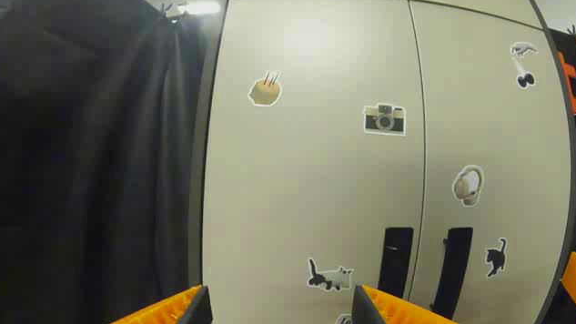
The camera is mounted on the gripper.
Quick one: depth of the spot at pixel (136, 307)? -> The spot at pixel (136, 307) sits about 72.2 centimeters away.
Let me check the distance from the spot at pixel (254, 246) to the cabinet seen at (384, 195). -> roughly 15.6 centimeters
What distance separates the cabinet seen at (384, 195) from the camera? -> 30.1 centimeters from the camera.
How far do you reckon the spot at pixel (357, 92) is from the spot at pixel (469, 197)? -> It comes to 19.1 centimeters.
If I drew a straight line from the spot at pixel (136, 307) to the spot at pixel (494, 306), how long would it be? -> Around 93.1 centimeters.
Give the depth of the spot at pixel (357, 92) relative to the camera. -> Estimated at 31.0 centimeters.
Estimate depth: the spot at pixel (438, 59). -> It's roughly 30.3 centimeters from the lens.
